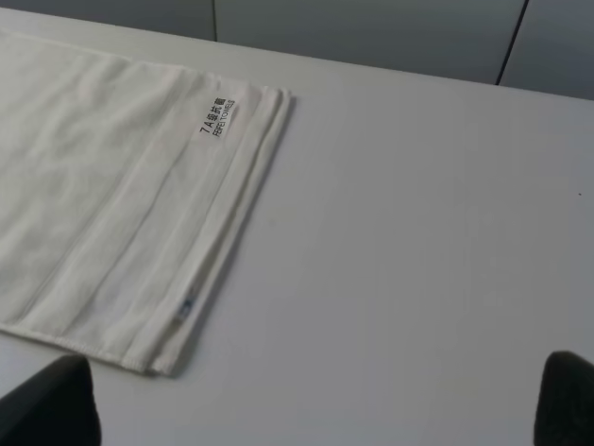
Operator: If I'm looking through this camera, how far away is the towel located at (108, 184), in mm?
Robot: Around 500 mm.
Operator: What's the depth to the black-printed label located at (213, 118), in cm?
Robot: 56.8 cm, roughly.
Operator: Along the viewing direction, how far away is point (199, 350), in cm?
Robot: 40.1 cm from the camera.
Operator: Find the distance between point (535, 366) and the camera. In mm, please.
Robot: I'd estimate 406 mm.
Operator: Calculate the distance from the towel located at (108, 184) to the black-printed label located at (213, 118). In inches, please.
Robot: ~5.1 in
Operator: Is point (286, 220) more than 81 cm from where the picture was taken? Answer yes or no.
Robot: no
